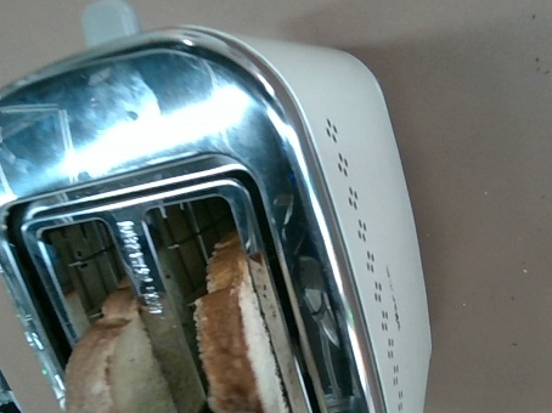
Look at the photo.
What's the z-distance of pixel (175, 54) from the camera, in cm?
It's 14.9 cm away.
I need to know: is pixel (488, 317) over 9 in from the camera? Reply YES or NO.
YES
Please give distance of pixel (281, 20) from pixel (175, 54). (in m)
approx 0.190 m
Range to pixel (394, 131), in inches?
Depth: 12.2 in.
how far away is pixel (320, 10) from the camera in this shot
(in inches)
Somewhere near 12.1 in.
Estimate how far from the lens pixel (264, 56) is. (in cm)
The depth is 15.4 cm.
